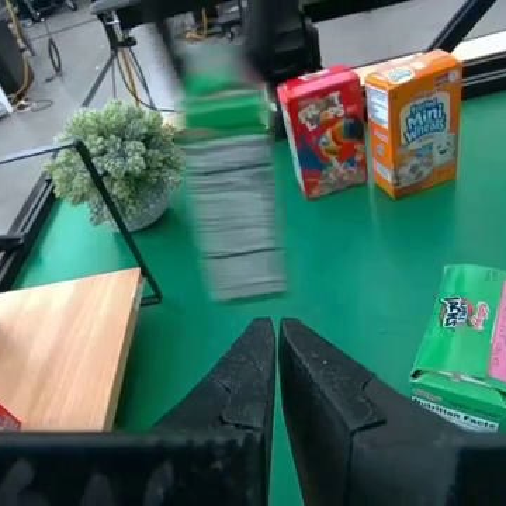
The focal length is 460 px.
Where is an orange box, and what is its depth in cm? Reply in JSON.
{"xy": [413, 86], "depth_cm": 39.5}
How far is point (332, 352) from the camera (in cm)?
8.5
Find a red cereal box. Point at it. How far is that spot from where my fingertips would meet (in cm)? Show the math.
Where the fingertips would meet: at (276, 337), depth ≈ 11.0 cm
Red cereal box: at (322, 107), depth ≈ 43.7 cm
Forward = object depth - fingertip depth = 43.7 - 11.0 = 32.7 cm
Right of the fingertips ≈ 7.4 cm
Down from the fingertips ≈ -16.3 cm
Total distance = √(forward² + right² + down²) = √(32.7² + 7.4² + (-16.3)²) = 37.3 cm
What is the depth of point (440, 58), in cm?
39.7
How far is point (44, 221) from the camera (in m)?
0.618
